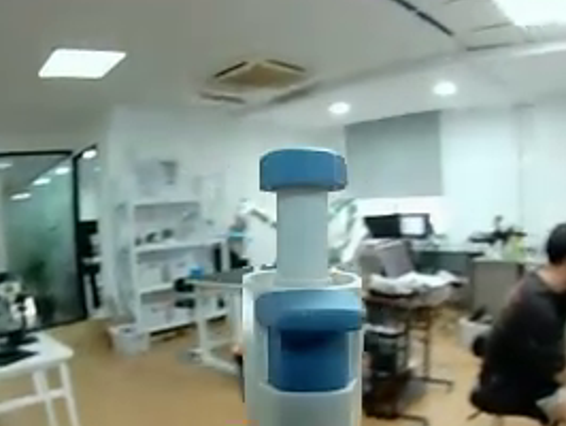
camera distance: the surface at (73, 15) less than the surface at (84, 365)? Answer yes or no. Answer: Yes.
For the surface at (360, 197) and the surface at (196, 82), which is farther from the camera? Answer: The surface at (360, 197) is more distant.
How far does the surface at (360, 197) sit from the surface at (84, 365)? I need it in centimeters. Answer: 443 cm
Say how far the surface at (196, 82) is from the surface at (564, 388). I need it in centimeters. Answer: They're about 411 cm apart.
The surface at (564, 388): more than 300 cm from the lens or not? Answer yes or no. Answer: No.
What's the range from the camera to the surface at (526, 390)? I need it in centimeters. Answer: It's 143 cm away.
